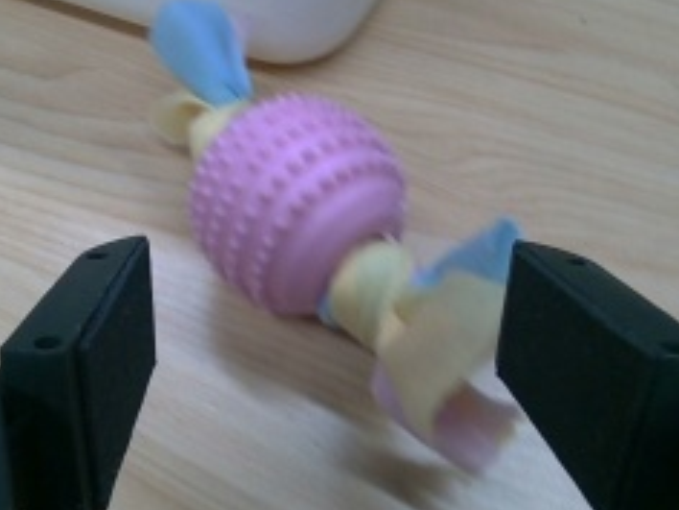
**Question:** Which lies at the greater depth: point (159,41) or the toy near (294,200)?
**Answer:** point (159,41)

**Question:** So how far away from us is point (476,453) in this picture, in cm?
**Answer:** 13.6 cm

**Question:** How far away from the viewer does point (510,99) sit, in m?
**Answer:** 0.243 m

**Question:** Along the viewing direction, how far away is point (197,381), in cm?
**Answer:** 17.1 cm

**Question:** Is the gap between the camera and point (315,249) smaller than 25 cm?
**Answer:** yes

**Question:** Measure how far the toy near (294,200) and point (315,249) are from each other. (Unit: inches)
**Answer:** 0.5 in

